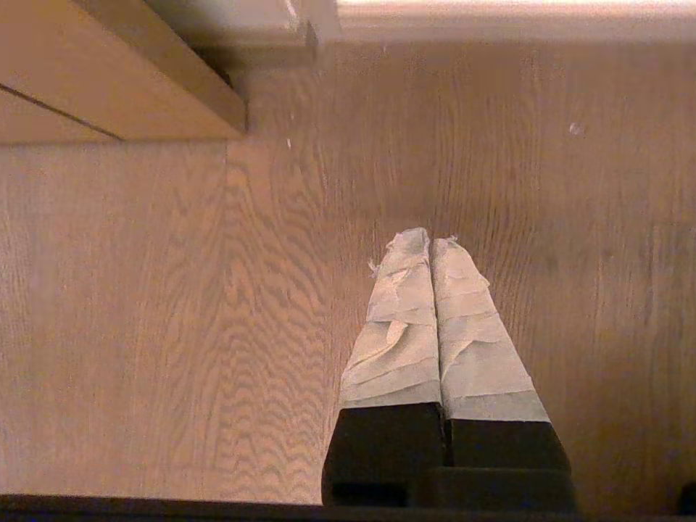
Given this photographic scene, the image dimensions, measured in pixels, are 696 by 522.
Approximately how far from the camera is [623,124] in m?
0.536

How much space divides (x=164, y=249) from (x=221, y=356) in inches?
5.98

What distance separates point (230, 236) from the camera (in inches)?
23.45

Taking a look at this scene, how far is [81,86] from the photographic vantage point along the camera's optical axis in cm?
42.3

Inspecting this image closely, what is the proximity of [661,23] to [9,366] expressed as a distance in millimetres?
902

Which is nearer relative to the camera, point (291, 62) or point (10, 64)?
point (10, 64)

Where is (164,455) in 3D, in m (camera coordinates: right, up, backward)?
(-0.231, -0.247, -0.606)

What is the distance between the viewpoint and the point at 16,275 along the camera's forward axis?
25.03 inches

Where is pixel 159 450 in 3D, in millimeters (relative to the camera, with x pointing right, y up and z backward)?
(-238, -241, -607)

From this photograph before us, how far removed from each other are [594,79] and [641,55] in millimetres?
62

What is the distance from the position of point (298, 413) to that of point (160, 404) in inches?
6.99

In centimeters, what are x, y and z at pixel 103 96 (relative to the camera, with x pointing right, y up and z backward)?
(-22.3, 15.0, -44.6)

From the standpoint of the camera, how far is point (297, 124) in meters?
0.588

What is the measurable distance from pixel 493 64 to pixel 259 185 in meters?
0.321

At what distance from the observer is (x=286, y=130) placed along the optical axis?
1.935ft

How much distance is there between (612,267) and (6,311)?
768 mm

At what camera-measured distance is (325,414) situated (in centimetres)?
57.7

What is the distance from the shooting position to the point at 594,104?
54.1cm

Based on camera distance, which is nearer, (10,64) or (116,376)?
(10,64)

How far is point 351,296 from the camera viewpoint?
0.574 metres
